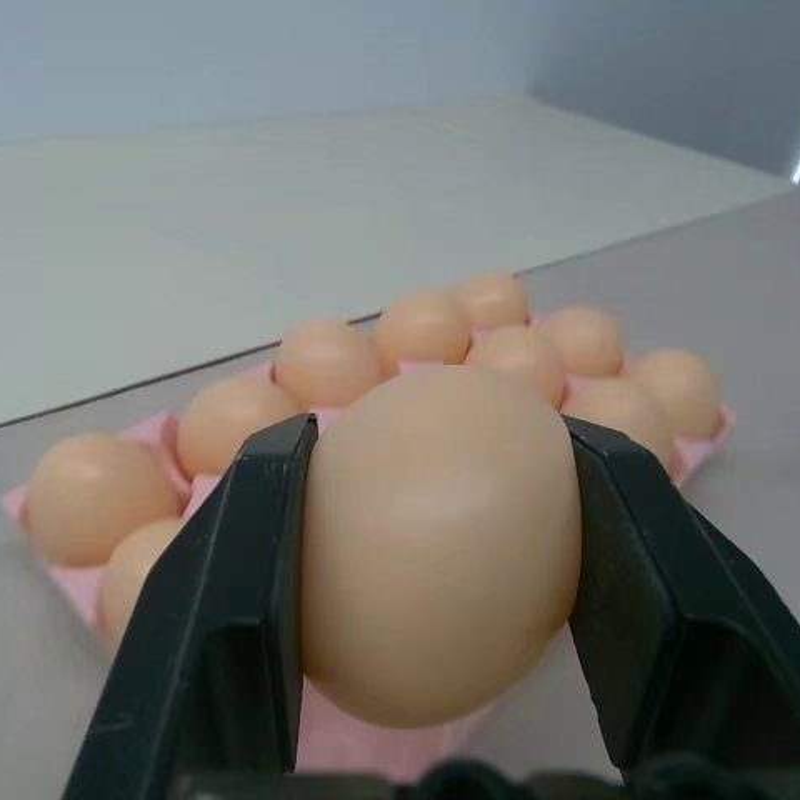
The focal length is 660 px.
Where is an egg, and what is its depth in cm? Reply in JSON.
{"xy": [442, 550], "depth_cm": 7.4}
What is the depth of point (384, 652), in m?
0.074
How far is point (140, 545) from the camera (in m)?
0.151
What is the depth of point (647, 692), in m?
0.065
